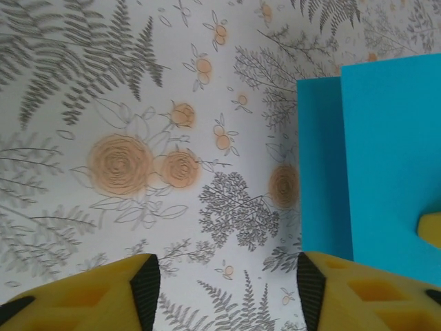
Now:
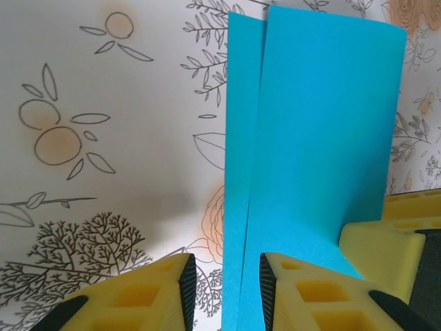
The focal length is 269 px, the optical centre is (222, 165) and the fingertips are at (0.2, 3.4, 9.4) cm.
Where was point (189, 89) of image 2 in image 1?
[264, 125]
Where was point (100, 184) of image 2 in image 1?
[234, 159]
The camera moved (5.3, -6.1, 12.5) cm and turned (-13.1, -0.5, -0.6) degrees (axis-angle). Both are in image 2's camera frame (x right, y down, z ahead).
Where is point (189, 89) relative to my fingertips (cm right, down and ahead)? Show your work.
Same point in image 1: (264, 125)
Lens distortion: small
Without the rotation = (264, 125) rotated by (13.1, 0.5, 0.6) degrees = (270, 59)
Parallax in x = 270 − 189 = 81 px
Pixels from centre = 270 − 222 = 48 px
Depth = (focal length × move right − pixels from centre × move ahead) / parallax = (269 × 5.3 − 48 × 12.5) / 81 = (1425.7 − 600) / 81 = 825.7 / 81 = 10.2 cm
Right of the camera = (x − centre x) × depth / focal length = (189 − 222) × 10.2 / 269 = -1.3 cm
Down from the camera = (y − centre y) × depth / focal length = (89 − 165) × 10.2 / 269 = -2.9 cm
Offset = (right, down, depth) − fingertips = (-1.3, -2.9, 10.2) − (0.2, 3.4, 9.4) = (-1.5, -6.3, 0.8) cm
If I closed now, would that point be between the fingertips? no
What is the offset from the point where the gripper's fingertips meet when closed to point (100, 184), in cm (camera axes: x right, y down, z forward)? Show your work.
Same point in image 1: (234, 159)
Lens distortion: small
Without the rotation = (234, 159) rotated by (13.1, 0.5, 0.6) degrees = (237, 96)
Parallax in x = 237 − 100 = 137 px
Pixels from centre = 237 − 222 = 15 px
Depth = (focal length × move right − pixels from centre × move ahead) / parallax = (269 × 5.3 − 15 × 12.5) / 137 = (1425.7 − 187.5) / 137 = 1238.2 / 137 = 9.0 cm
Right of the camera = (x − centre x) × depth / focal length = (100 − 222) × 9.0 / 269 = -4.1 cm
Down from the camera = (y − centre y) × depth / focal length = (184 − 165) × 9.0 / 269 = 0.6 cm
Offset = (right, down, depth) − fingertips = (-4.1, 0.6, 9.0) − (0.2, 3.4, 9.4) = (-4.3, -2.8, -0.4) cm
If I closed now, would that point be between the fingertips? no
